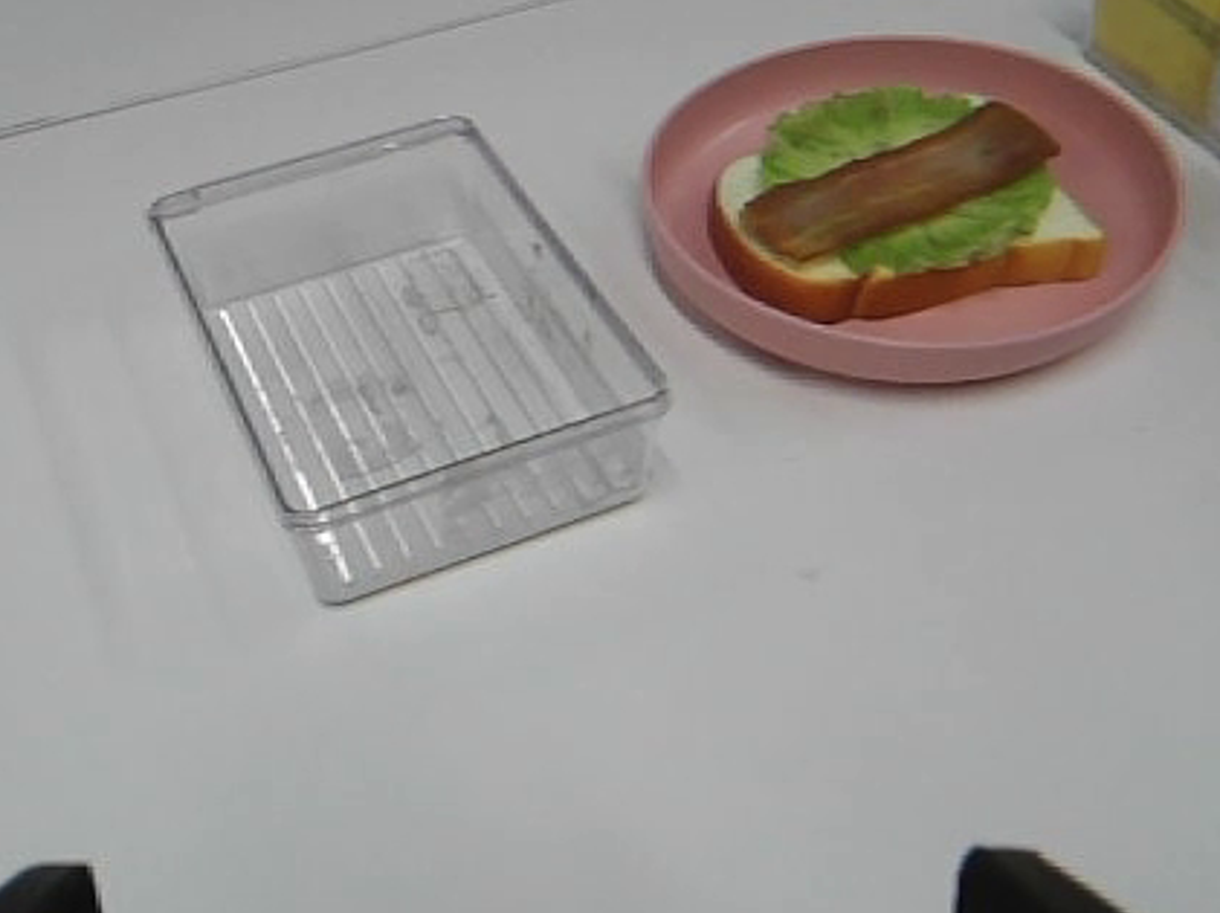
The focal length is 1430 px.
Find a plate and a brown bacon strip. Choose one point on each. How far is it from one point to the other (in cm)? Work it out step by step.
Plate: at (1117, 166), depth ~ 58.3 cm
Brown bacon strip: at (821, 215), depth ~ 54.8 cm
Gap in the image plane ~ 12.9 cm
Depth gap = 58.3 - 54.8 = 3.5 cm
Distance = sqrt(gap in the image plane**2 + depth gap**2) = sqrt(12.9**2 + 3.5**2) = 13.4 cm
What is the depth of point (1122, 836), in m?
0.405
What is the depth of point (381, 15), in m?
0.729
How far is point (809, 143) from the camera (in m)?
0.585
